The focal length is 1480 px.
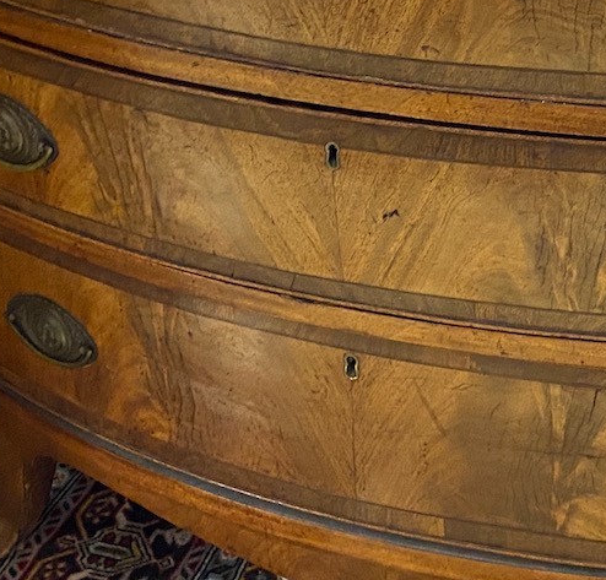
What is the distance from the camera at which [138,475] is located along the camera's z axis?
4.62ft

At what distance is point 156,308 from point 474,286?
301mm

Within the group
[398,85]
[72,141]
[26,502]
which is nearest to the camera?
[398,85]

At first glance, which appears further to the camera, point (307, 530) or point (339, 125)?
point (307, 530)

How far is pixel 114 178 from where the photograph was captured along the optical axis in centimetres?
121

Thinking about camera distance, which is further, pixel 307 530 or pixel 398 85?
pixel 307 530

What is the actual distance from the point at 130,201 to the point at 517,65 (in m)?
0.37

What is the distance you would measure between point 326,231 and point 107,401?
35 centimetres

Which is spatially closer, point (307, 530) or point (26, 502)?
point (307, 530)

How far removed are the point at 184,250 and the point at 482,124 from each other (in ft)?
1.00

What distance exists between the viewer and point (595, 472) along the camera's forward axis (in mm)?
1185

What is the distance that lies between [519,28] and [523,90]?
0.05m

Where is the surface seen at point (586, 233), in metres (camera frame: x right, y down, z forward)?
(0.20, -0.04, 1.06)

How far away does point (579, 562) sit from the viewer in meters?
1.24

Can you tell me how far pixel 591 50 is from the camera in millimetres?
973

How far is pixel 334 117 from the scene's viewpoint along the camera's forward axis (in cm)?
108

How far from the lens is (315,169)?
3.63 ft

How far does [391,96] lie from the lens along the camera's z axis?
41.1 inches

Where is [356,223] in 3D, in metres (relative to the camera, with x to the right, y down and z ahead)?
(0.04, -0.05, 1.12)

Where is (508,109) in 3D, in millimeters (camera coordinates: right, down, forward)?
(142, -125, 1016)

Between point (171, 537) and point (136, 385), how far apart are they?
0.36 meters

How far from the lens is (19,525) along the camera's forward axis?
1.62 meters

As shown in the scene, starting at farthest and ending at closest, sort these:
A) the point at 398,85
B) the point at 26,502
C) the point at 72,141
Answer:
the point at 26,502
the point at 72,141
the point at 398,85
